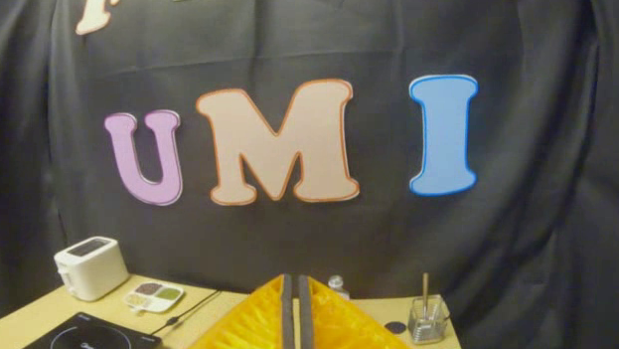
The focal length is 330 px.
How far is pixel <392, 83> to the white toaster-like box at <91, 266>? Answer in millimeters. approx. 992 mm
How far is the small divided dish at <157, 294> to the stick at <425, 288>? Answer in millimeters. approx. 739 mm
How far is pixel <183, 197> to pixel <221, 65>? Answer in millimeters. approx. 420 mm
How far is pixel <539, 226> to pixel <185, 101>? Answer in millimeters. approx. 1044 mm
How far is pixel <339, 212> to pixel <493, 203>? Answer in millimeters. approx. 402 mm
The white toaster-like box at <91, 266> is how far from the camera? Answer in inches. approx. 28.9 in
